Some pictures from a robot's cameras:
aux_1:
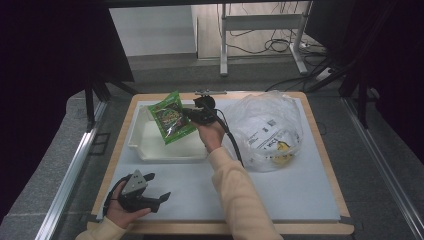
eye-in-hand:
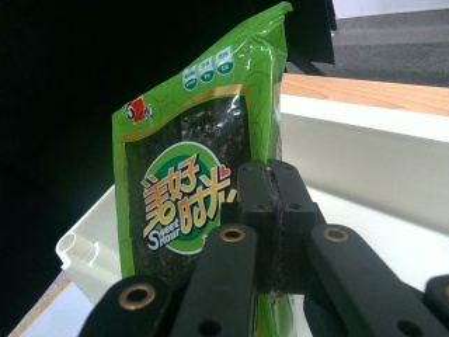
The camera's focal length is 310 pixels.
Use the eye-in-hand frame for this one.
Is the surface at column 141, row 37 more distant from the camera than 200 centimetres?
Nope.
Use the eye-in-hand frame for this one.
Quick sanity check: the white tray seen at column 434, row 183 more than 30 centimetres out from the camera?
Nope.
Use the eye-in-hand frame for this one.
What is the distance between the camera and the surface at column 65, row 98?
Approx. 93.3 centimetres.
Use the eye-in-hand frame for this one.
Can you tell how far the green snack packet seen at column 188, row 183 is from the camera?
Approx. 14.5 centimetres.
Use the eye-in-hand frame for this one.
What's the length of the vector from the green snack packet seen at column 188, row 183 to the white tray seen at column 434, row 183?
Approx. 15.5 centimetres.
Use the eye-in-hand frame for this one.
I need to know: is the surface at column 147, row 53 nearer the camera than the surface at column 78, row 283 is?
Nope.
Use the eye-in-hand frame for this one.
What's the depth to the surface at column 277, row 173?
Approx. 10.0 centimetres.
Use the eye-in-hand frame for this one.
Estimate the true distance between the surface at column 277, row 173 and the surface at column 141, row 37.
Approx. 106.6 centimetres.
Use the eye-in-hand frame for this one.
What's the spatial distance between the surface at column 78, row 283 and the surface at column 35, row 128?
Approx. 82.2 centimetres.
